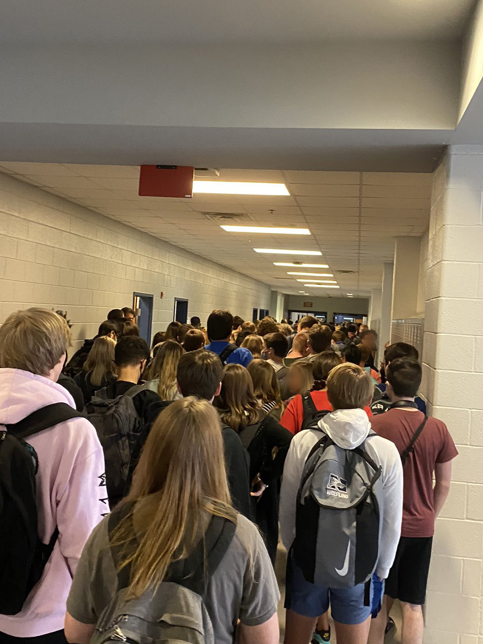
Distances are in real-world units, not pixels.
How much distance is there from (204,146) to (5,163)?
2.41 m

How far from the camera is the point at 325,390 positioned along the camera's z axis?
3.06 m

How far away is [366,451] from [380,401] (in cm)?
142

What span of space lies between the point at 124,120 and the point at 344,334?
7.36 m

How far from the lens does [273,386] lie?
135 inches

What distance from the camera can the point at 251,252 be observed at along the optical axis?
11792 mm

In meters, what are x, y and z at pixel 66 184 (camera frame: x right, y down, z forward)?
(-1.68, -1.32, 6.03)

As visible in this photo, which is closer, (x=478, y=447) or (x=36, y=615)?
(x=36, y=615)

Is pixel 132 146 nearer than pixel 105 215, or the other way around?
pixel 132 146

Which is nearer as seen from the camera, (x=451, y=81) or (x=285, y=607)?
(x=285, y=607)

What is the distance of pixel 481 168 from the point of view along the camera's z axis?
324 centimetres

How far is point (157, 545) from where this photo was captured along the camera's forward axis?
136 cm

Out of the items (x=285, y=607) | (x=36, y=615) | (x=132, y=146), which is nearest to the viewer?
(x=36, y=615)

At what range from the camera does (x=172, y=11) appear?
9.02ft

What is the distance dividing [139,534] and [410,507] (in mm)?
1898

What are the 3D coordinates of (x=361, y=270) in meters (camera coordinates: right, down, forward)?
(2.56, -1.11, 13.77)

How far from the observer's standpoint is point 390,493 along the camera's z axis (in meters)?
2.31

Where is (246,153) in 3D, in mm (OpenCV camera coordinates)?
(30, -990, 3734)

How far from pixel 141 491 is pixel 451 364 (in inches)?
87.5

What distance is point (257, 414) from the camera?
2.95 metres

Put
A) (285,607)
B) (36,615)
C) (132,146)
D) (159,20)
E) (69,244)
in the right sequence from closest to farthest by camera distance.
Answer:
(36,615) < (285,607) < (159,20) < (132,146) < (69,244)

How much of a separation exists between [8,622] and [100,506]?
388 millimetres

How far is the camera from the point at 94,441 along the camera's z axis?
6.02ft
